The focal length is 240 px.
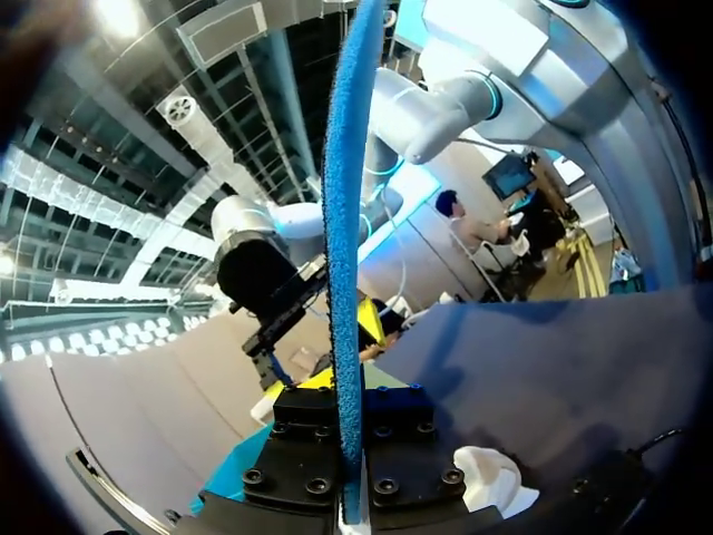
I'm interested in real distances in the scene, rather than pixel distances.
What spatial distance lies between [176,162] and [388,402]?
6556 millimetres

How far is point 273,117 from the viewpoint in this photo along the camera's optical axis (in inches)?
198.71

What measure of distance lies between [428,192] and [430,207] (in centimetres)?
31.9

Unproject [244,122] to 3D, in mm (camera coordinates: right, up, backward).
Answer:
(-2873, 3960, -4750)

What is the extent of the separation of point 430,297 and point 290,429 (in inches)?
87.40

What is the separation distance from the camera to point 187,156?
4.360 m

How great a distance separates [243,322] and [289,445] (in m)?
2.734

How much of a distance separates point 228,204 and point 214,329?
247.1 centimetres

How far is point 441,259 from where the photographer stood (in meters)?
2.135

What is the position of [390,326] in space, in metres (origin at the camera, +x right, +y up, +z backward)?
(0.263, -0.383, -1.676)

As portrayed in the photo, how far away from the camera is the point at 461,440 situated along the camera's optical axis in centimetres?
27.3

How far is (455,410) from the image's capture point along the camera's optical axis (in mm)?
354

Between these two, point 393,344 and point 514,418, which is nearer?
point 514,418

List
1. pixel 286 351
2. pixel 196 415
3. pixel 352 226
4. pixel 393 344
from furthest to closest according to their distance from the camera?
pixel 286 351, pixel 196 415, pixel 393 344, pixel 352 226

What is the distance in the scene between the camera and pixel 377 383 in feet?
0.308

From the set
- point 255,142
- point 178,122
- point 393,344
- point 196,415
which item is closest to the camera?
point 393,344

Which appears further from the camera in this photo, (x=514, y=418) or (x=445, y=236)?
(x=445, y=236)

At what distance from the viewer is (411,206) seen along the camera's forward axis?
1757mm

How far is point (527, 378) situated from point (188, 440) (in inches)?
89.30

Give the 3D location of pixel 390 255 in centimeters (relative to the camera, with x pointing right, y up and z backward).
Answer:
(32.6, 15.9, -211.1)

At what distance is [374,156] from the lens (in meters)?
0.431

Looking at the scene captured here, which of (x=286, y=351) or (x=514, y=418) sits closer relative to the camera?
(x=514, y=418)

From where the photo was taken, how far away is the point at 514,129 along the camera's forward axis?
1.208ft
